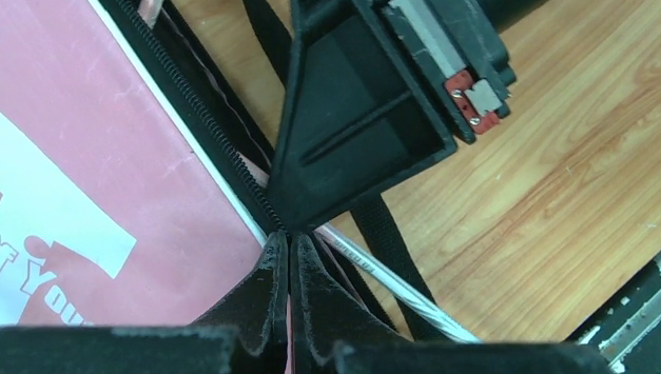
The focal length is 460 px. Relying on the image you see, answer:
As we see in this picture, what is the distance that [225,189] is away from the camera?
0.540 ft

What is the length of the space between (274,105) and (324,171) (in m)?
0.095

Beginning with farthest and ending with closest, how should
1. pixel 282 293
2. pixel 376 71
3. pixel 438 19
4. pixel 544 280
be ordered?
pixel 544 280 > pixel 376 71 > pixel 438 19 > pixel 282 293

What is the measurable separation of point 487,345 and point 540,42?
0.900 ft

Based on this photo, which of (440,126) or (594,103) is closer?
(440,126)

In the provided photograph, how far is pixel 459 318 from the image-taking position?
0.241 metres

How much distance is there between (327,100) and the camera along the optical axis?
0.161 metres

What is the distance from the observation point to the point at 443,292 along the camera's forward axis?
24.2 centimetres

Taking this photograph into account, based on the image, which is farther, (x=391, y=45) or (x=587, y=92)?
(x=587, y=92)

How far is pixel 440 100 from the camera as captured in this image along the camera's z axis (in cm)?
14.0

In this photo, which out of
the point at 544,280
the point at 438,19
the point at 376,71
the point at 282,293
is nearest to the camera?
the point at 282,293

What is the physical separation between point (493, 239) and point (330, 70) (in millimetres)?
143

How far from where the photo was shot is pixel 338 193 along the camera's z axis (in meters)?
0.168

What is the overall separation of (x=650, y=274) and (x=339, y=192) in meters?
0.193

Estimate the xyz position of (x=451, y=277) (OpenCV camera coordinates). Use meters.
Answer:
(0.063, 0.048, 0.244)

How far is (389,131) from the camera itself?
6.31 inches

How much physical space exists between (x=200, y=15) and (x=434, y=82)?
16.9 centimetres

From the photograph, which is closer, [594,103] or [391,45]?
[391,45]

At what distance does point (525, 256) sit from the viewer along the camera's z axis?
0.817 feet

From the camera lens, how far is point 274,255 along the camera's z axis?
0.391ft

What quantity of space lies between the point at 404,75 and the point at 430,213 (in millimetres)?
120

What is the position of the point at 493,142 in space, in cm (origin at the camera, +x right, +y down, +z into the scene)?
(8.9, -2.4, 25.7)

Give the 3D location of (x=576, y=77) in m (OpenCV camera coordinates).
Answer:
(0.138, -0.062, 0.268)
